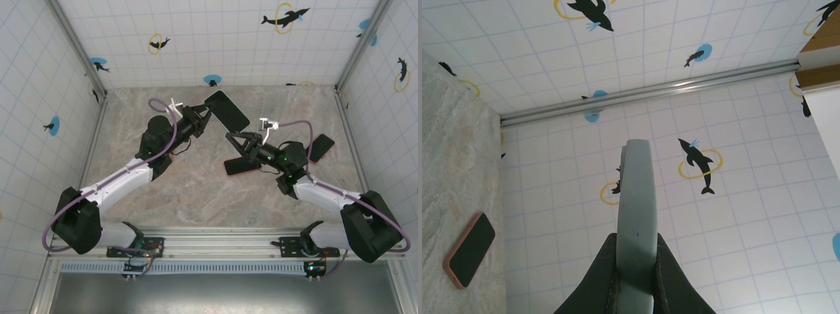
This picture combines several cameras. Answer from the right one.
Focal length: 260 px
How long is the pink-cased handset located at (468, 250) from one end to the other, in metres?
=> 0.145 m
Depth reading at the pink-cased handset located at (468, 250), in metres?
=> 0.491 m
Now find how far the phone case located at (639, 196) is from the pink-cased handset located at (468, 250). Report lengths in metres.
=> 0.542 m
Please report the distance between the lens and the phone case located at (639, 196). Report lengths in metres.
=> 0.084 m
